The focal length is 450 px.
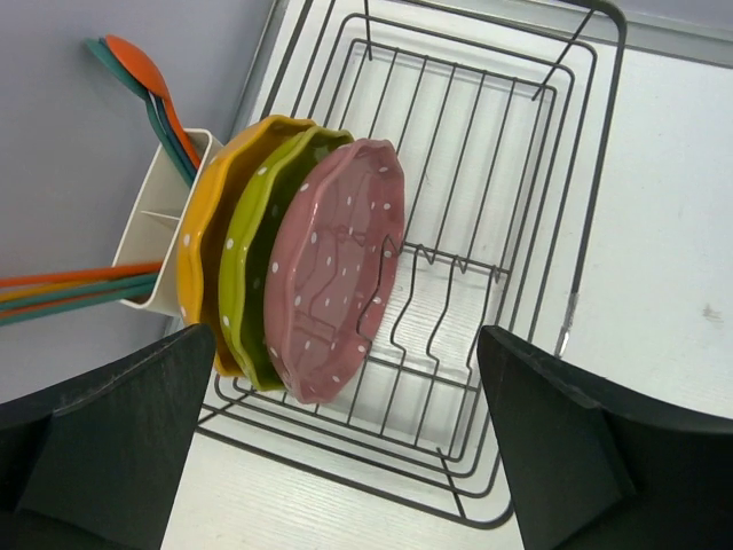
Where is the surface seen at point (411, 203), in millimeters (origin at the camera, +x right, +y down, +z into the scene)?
(49, -77, 437)

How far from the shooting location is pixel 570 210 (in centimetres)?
43.2

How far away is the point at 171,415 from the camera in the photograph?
0.117m

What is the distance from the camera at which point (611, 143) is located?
1.453 feet

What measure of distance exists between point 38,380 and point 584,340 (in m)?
0.441

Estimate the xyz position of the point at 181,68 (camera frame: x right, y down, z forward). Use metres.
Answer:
(-0.153, -0.182, 0.377)

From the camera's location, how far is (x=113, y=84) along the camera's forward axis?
12.05 inches

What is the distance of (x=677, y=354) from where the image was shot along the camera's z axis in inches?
15.85

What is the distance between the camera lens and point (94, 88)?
0.290 meters

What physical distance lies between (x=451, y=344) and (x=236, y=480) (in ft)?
0.760

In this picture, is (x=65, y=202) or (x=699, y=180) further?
(x=699, y=180)

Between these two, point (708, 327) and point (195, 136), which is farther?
point (708, 327)

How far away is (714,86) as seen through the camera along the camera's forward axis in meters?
0.448

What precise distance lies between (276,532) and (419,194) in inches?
13.29

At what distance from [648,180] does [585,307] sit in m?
0.144

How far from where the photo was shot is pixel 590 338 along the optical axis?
1.342 feet

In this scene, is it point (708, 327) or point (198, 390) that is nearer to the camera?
point (198, 390)
